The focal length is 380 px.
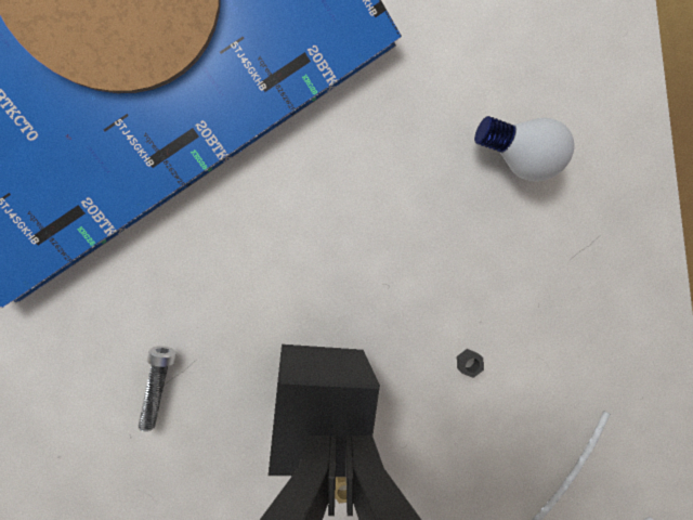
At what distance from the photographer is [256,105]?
0.170 m

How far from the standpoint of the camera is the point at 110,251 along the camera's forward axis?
0.181 metres

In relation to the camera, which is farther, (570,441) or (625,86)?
(570,441)

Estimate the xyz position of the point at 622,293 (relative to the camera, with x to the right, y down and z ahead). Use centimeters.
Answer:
(16.2, 1.9, 22.1)

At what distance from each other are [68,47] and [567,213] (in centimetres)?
25.1

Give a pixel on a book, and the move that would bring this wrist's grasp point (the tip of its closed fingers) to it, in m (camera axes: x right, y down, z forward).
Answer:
(160, 133), offset (-0.080, -0.136, 0.009)

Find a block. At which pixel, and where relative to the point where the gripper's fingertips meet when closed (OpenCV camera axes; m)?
(321, 402), offset (-0.009, -0.020, 0.001)

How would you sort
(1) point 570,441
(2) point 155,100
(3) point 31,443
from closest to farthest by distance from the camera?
(2) point 155,100, (3) point 31,443, (1) point 570,441

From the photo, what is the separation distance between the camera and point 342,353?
194 mm

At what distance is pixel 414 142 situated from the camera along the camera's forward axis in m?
0.193

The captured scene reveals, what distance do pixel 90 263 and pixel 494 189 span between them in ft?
0.680

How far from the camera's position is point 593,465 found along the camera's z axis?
23.6 centimetres

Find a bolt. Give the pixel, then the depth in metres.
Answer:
(155, 385), 0.183 metres

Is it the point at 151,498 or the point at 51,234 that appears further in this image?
the point at 151,498

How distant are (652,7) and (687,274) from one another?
151 mm

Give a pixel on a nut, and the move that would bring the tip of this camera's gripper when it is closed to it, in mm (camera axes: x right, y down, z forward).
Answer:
(473, 367), offset (74, -20, 54)

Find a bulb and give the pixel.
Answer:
[528,145]

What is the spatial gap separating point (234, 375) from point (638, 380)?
0.790 ft

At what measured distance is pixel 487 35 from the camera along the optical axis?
19.0cm

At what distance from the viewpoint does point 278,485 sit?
21.0 centimetres

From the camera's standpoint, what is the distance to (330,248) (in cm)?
19.5

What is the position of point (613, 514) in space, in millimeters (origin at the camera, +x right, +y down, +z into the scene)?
(172, 164, 243)
